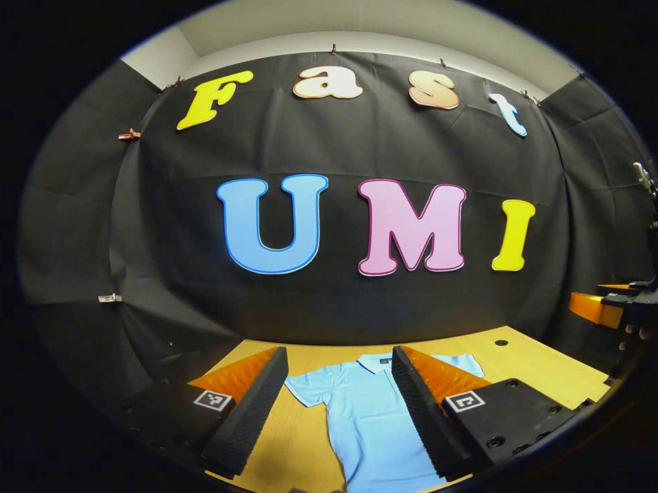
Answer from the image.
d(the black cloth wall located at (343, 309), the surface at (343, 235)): 26.0 centimetres
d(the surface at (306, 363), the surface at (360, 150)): 74.6 centimetres
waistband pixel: Not in this picture
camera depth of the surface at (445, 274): 62.2 centimetres
